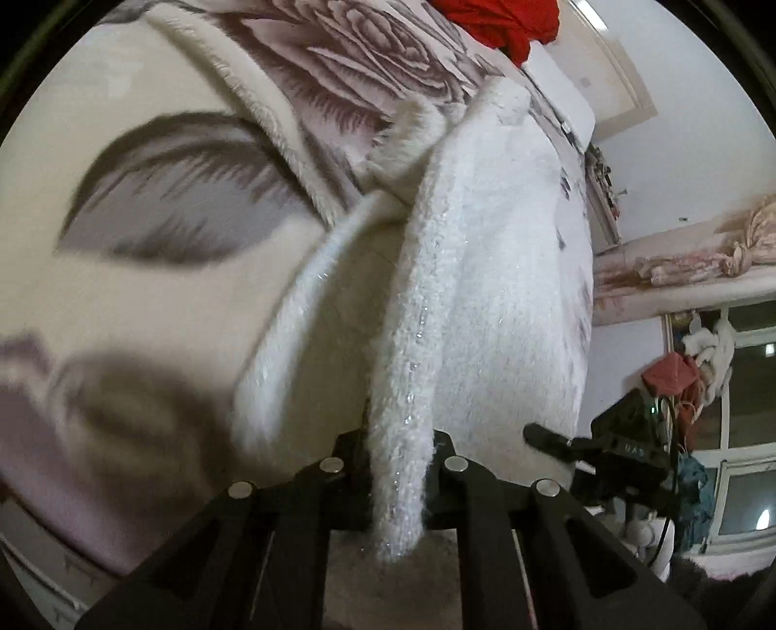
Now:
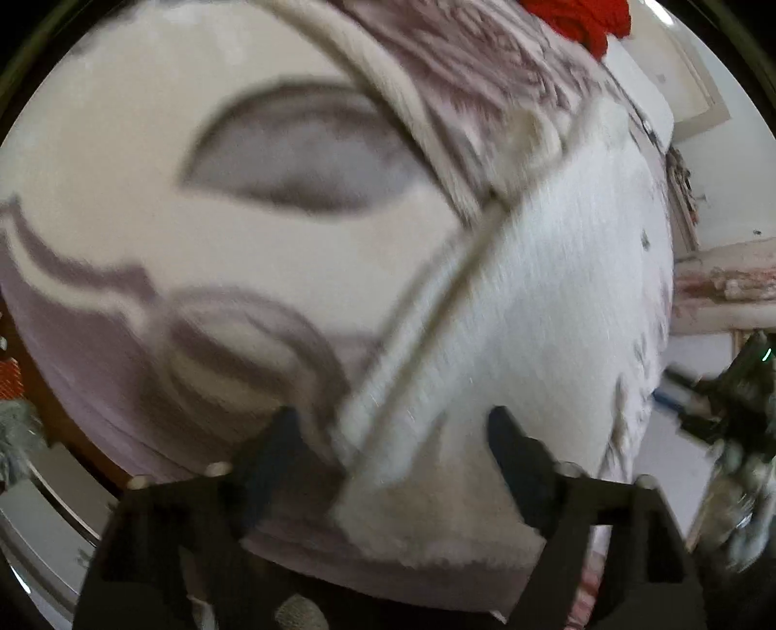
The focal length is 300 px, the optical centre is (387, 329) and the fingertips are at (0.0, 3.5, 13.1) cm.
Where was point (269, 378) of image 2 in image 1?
[158, 438]
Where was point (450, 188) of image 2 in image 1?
[327, 217]
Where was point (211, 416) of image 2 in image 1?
[116, 480]
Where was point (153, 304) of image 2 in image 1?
[47, 370]
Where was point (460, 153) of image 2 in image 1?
[336, 177]
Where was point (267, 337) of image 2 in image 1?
[148, 396]
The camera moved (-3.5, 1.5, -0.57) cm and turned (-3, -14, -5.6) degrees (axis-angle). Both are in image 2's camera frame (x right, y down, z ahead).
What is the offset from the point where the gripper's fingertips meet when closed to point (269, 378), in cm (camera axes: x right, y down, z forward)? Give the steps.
Same point in image 1: (158, 438)
Lens distortion: too large to triangulate
Estimated depth ~ 16.3 cm
Right of the camera ~ -6.8 cm
Down from the camera ~ 2.8 cm
Offset = (right, down, depth) - fingertips = (-6.8, 2.8, 16.3) - (0.0, 3.5, 13.1) = (-6.8, -0.7, 3.2) cm
Between the fingers? no
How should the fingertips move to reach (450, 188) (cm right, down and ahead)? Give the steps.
Same point in image 1: (327, 217)
Lens distortion: too large to triangulate
Estimated depth ~ 19.9 cm
Right of the camera ~ 4.6 cm
Down from the camera ~ -10.3 cm
Offset = (right, down, depth) - fingertips = (4.6, -10.3, 19.9) - (0.0, 3.5, 13.1) = (4.6, -13.8, 6.8) cm
Between the fingers? no
